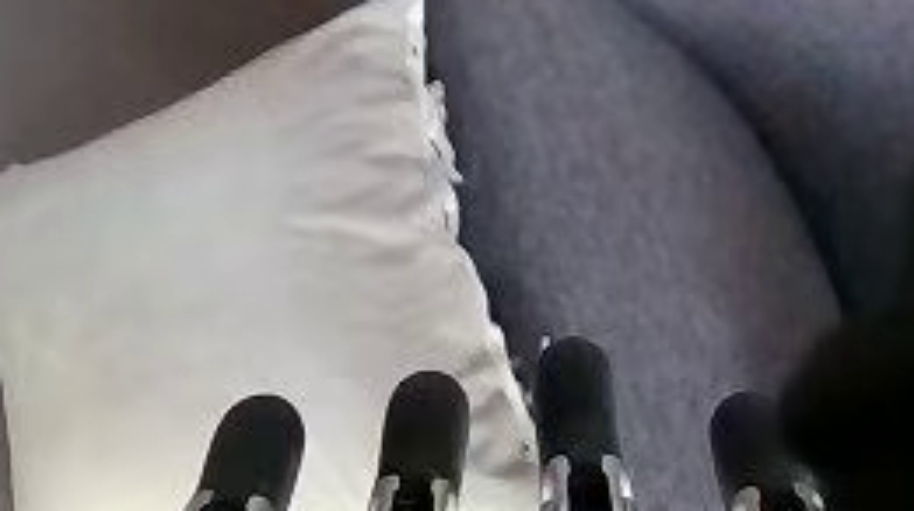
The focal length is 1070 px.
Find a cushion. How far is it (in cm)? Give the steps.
Position in the image: (250, 239)
Opposite edges: (5, 385), (470, 268)
Span in the image = sqrt((470 - 5)^2 + (385 - 268)^2) = 479 px
Real span ≈ 33.7 cm
Depth = focal length * real span / span in the image = 1070 * 33.7 / 479 = 75.3 cm
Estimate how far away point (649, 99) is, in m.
0.99
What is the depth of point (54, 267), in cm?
76.0
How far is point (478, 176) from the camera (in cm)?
79.4
